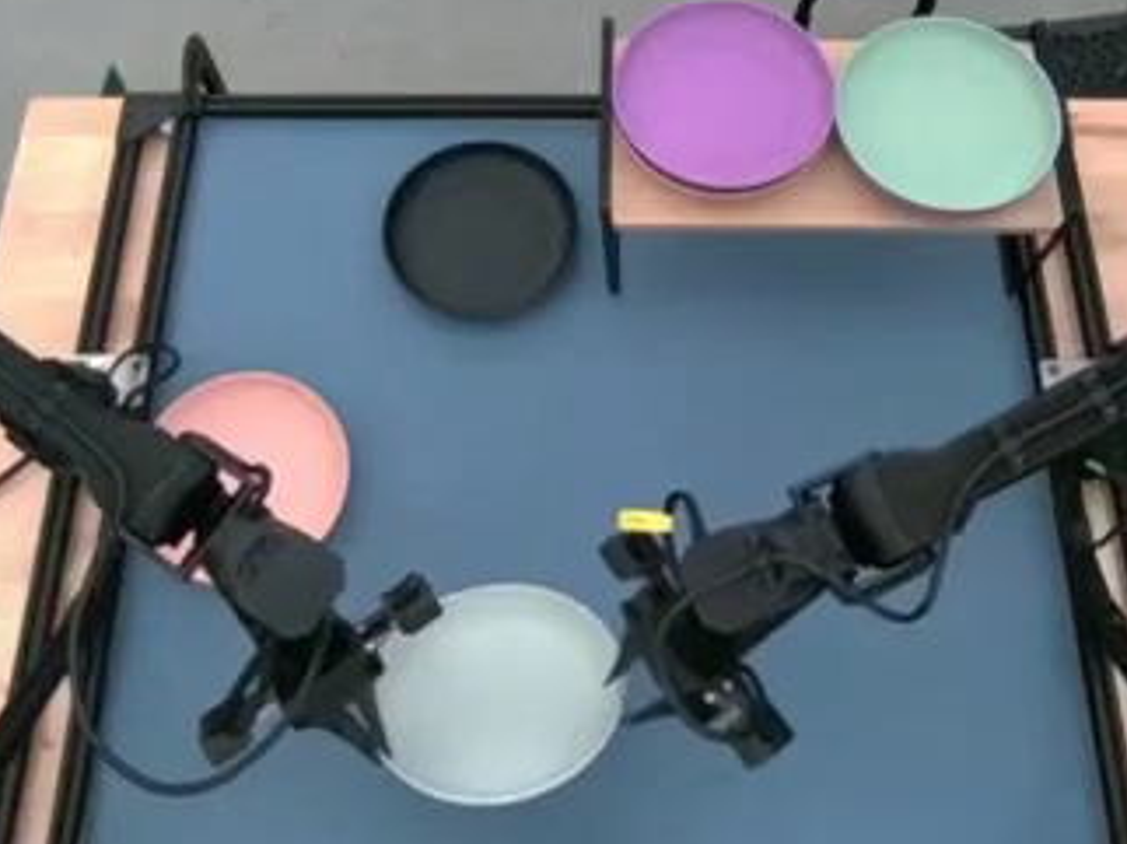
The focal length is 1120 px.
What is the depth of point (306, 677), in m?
0.703
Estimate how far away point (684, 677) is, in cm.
69.5
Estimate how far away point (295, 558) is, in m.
0.674
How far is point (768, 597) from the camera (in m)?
0.653
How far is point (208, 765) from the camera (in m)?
0.732
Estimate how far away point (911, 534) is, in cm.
68.8
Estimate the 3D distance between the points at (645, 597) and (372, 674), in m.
0.196
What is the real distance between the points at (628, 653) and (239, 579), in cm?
28.2
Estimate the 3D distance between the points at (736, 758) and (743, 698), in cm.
4.0
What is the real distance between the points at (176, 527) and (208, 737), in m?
0.146
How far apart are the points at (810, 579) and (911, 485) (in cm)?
8.7
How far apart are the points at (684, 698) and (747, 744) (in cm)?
5.0
